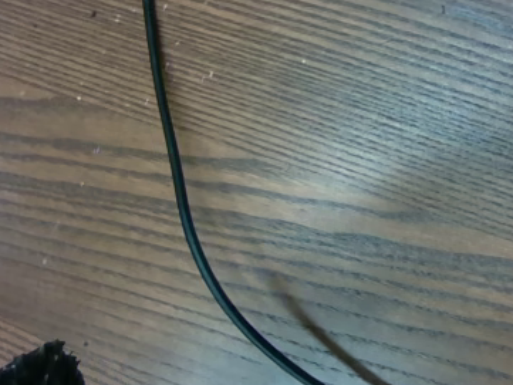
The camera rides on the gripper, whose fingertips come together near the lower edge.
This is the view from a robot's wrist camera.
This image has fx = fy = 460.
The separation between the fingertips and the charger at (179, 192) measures 5 inches.
